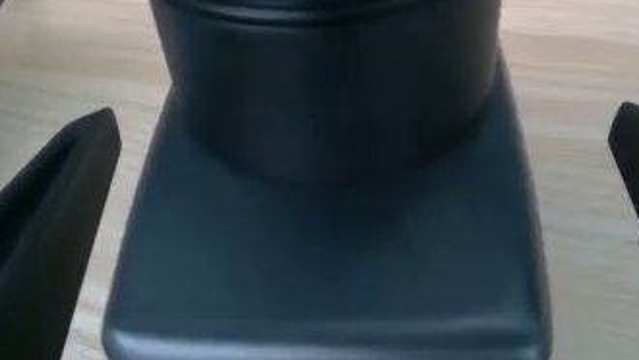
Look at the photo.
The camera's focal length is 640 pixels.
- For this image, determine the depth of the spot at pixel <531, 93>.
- 217 mm
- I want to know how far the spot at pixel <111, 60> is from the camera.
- 254 mm
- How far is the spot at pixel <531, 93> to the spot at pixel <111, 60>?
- 163 mm
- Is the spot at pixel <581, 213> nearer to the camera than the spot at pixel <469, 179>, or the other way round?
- the spot at pixel <469, 179>
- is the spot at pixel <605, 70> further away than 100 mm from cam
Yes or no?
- yes
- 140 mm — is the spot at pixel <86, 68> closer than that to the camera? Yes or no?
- no
